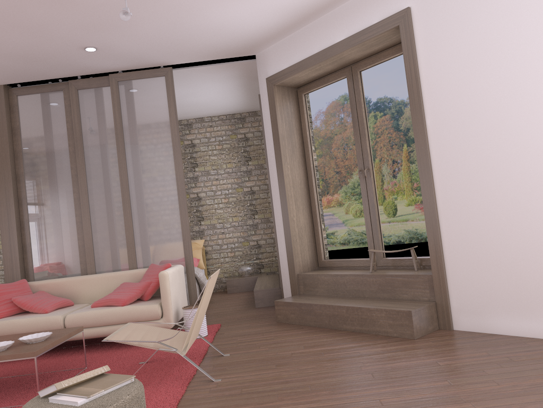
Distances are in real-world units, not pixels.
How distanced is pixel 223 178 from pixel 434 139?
16.9 feet

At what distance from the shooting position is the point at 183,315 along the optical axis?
4902mm

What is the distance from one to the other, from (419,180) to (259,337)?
2.22m

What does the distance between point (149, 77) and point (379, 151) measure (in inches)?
119

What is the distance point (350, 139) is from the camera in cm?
531

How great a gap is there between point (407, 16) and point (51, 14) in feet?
10.6

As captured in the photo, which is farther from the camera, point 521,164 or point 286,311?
point 286,311

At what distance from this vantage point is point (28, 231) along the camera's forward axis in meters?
5.95

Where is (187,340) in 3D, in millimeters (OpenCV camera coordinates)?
(-651, 1061, 3668)

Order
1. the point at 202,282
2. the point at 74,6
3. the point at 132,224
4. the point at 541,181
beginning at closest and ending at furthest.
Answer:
the point at 541,181
the point at 74,6
the point at 132,224
the point at 202,282

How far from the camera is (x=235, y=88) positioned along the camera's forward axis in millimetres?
7262

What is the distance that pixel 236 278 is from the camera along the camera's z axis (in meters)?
8.23

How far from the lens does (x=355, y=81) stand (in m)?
5.19

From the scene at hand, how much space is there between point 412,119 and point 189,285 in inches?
130

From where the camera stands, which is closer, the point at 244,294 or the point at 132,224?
the point at 132,224

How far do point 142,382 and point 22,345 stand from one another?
3.25ft

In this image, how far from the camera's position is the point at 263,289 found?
6.41 m

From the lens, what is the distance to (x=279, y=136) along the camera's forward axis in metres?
5.64

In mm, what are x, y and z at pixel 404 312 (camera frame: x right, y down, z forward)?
(1128, 921, 3993)

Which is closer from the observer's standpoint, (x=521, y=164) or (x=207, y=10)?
(x=521, y=164)

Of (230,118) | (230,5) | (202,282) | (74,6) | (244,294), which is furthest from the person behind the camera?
(230,118)

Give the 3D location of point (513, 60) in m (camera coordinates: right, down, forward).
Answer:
(1.84, -1.09, 3.58)

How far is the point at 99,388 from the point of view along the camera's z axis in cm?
238
